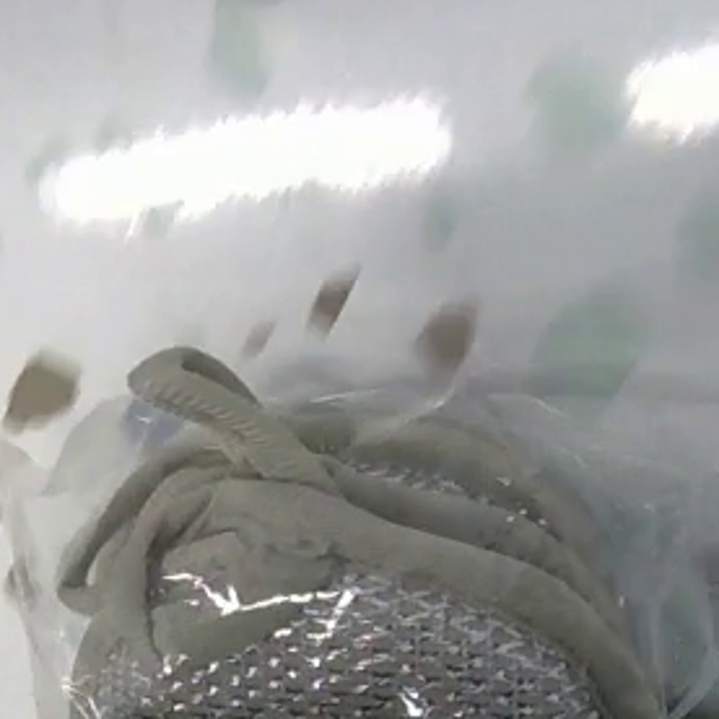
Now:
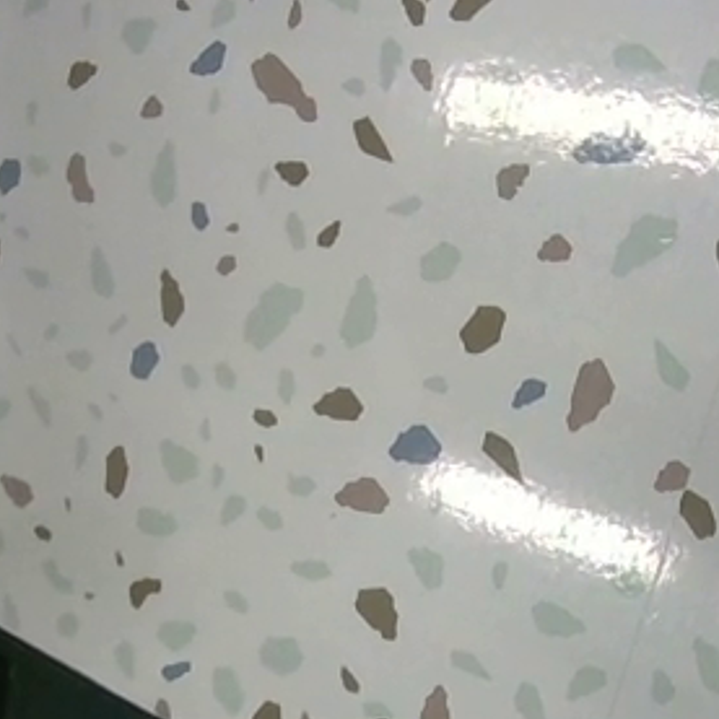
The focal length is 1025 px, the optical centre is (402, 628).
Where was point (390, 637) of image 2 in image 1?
out of view
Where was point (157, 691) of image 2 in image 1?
out of view
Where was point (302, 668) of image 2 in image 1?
out of view
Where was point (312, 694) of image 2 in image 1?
out of view
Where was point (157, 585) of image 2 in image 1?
out of view
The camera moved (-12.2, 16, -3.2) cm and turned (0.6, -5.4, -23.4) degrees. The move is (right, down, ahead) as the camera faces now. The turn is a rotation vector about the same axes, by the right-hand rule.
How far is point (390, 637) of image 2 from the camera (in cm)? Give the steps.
In image 1: out of view, so can't triangulate
Depth ≈ 34.3 cm
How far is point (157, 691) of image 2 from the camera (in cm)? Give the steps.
In image 1: out of view, so can't triangulate
Depth ≈ 40.7 cm
